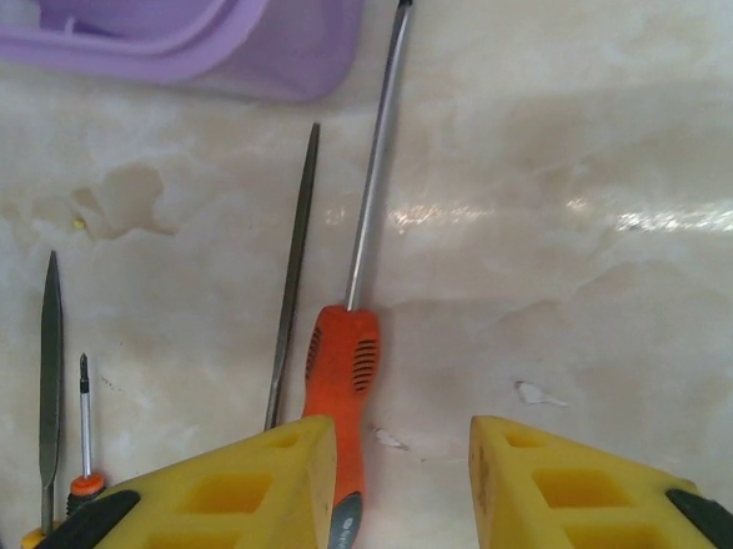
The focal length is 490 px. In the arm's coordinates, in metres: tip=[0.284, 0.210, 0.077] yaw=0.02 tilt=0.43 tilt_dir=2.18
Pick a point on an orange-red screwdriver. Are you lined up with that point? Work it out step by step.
Orange-red screwdriver: pixel (344, 368)
Where the gripper would land: (453, 345)
Offset right in the image ≈ -0.029 m
Offset up in the image ≈ -0.003 m
Image right, in the arm's axes = (cos(yaw), sin(yaw)) = (cos(0.02), sin(0.02)) = (1.000, 0.020)
Image up, in the arm's axes = (-sin(yaw), cos(yaw)) = (-0.020, 1.000)
Move = offset right · image right + offset up · image up = -0.029 · (1.000, 0.020) + (-0.003) · (-0.020, 1.000) = (-0.029, -0.004) m
Target = tip + move = (0.284, 0.210) + (-0.029, -0.004) = (0.255, 0.206) m
Distance to move = √((-0.029)² + (-0.004)²) = 0.029 m
Lined up (within 0.02 m)? 0.029 ≥ 0.02, so no
